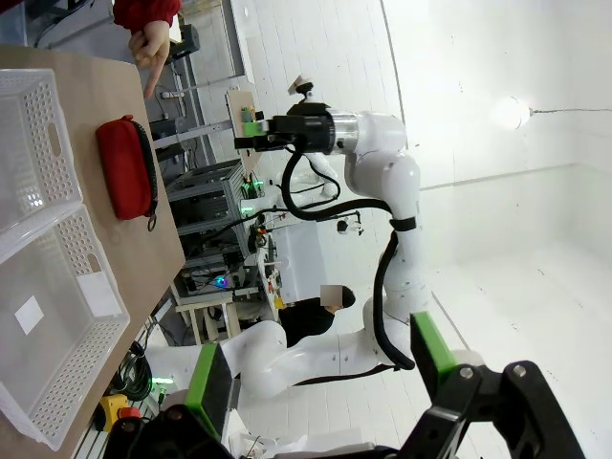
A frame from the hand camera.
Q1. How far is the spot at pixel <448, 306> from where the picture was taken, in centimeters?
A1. 387.9

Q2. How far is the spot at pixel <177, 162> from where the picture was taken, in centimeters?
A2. 313.2

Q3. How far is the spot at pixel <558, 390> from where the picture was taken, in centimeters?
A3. 217.4

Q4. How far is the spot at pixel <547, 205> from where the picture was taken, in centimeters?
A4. 419.2

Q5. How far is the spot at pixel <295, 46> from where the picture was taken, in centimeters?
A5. 358.5

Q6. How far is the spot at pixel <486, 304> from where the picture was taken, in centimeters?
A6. 366.6

